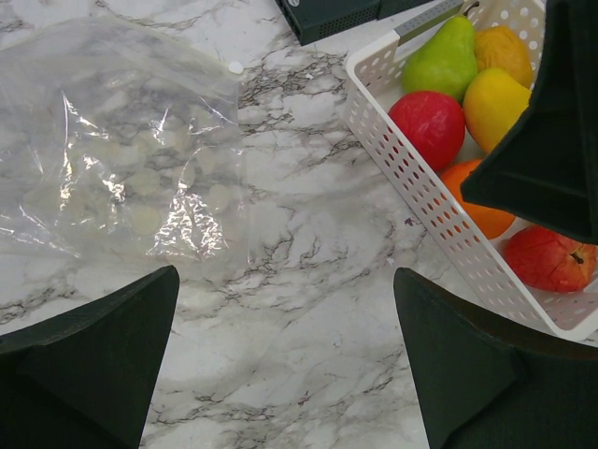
Work out how far the zip-top bag near 121,159 is from the camera's viewpoint. No need to be exact. Tell me briefly.
The zip-top bag near 121,159 sits 37 cm from the camera.
Using depth, how far is the white basket near 420,178 from the zip-top bag near 121,159? No need to be exact. Answer in a sentence.
The direct distance between the white basket near 420,178 and the zip-top bag near 121,159 works out to 30 cm.
If I drew a straight line from the bare marble table near 299,224 to point 223,100, how long would it be? No need to be exact. Answer in a sentence.
In the real scene, the bare marble table near 299,224 and point 223,100 are separated by 16 cm, point to point.
I want to know how far point 476,393 is from the camera. No need to be exact. Tell me briefly.
Point 476,393 sits 8 cm from the camera.
How far back from the lens is the white basket near 420,178? No need to be exact. Answer in a sentence.
The white basket near 420,178 has a depth from the camera of 32 cm.
